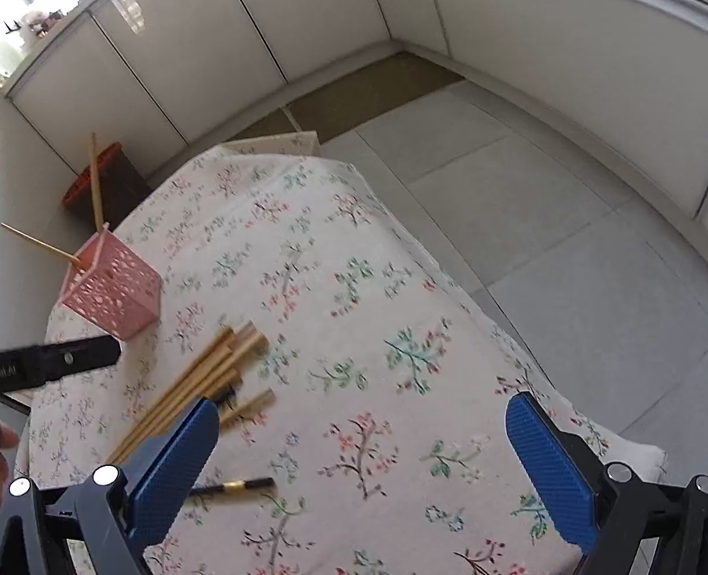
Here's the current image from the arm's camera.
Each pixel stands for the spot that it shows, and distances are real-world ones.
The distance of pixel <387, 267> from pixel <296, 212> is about 130 mm.
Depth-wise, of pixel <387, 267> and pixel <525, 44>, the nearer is pixel <387, 267>.
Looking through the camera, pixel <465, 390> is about 204 mm away.
